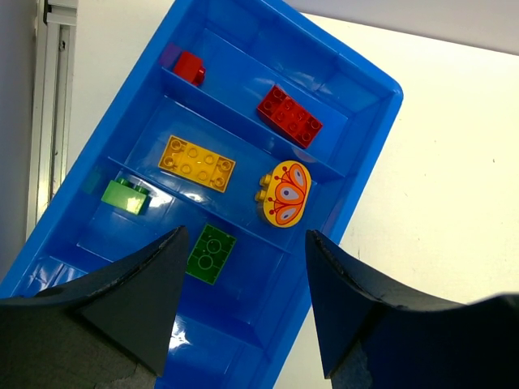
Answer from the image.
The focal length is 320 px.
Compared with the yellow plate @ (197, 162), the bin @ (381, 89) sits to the right in the photo.
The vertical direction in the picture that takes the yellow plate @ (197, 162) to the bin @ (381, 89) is up.
